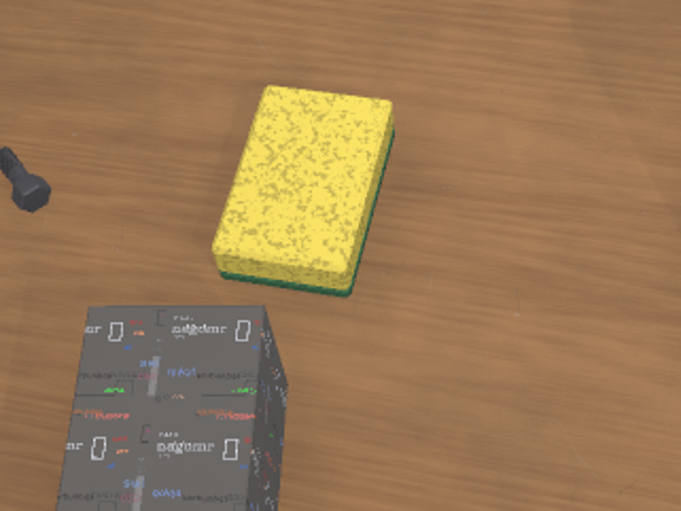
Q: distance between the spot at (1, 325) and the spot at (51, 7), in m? 0.190 m
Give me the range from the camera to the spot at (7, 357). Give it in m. 0.627 m
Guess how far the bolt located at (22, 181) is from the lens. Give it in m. 0.659 m
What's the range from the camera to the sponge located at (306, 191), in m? 0.628 m
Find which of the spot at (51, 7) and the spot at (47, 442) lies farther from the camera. The spot at (51, 7)
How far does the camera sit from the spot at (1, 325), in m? 0.636 m
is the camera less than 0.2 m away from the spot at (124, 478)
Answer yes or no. No
